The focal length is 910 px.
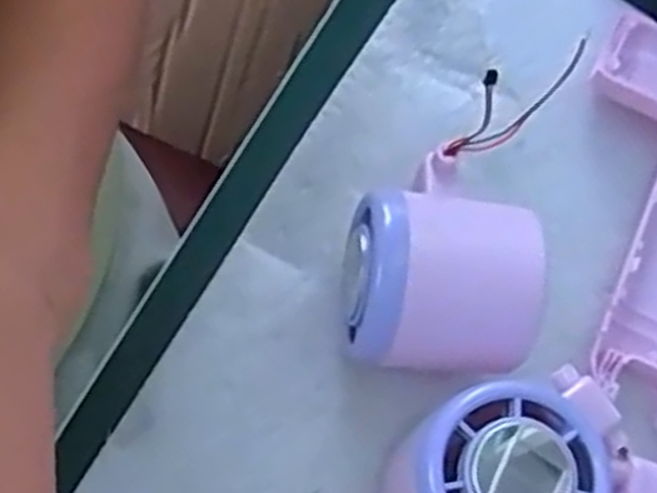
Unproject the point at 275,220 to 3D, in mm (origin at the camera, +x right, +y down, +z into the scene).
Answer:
(-20, -9, 332)

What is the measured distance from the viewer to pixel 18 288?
221mm

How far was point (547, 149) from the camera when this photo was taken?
35.9 cm

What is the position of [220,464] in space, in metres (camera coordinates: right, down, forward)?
(-0.036, 0.073, 0.295)

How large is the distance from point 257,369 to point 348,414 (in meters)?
0.035

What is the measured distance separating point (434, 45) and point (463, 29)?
15 mm

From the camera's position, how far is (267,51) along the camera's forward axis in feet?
1.798

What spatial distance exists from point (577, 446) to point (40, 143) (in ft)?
0.569

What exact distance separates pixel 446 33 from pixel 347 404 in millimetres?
157

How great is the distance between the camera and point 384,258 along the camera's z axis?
283mm

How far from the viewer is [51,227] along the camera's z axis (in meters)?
0.238

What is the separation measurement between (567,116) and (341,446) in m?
0.156

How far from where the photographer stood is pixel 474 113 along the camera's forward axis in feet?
1.160

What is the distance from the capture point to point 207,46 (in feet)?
1.897

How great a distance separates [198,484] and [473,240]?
12.1 cm

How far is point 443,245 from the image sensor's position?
31.3 centimetres

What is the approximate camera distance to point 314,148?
345 mm

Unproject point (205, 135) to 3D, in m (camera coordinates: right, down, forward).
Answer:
(-0.085, -0.074, 0.624)
